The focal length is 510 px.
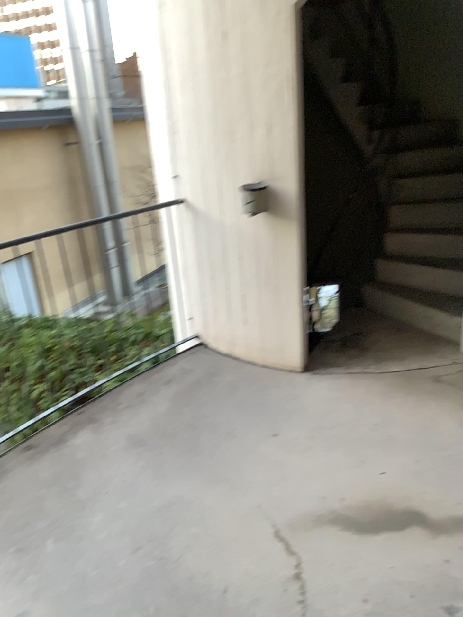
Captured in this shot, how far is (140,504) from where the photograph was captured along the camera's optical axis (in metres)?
2.17

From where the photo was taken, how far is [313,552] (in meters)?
1.88

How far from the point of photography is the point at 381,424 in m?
2.60

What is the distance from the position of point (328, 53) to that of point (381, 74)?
57 centimetres

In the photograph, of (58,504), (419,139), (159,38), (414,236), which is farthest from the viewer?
(419,139)

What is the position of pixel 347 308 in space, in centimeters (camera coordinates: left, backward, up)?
(-94, -416, -5)

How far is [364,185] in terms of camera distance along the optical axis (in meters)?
3.88

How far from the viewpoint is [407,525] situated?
6.47 ft

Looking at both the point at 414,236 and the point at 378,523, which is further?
the point at 414,236

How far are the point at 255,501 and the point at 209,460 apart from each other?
350mm

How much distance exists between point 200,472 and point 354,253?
2336mm

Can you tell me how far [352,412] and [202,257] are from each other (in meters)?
1.39

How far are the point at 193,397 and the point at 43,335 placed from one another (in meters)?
0.89

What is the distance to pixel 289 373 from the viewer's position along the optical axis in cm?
316

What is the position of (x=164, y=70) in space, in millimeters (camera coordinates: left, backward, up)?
(412, -3193, 1438)

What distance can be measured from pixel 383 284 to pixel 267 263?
1.42m

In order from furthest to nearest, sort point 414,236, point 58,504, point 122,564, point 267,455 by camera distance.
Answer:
point 414,236
point 267,455
point 58,504
point 122,564

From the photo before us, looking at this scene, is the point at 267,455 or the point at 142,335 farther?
the point at 142,335

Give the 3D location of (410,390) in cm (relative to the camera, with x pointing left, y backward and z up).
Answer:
(-100, -288, -50)

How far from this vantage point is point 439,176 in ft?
13.5

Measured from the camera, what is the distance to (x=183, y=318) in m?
3.90

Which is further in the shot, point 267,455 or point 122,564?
point 267,455

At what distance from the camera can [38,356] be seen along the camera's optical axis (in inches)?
109
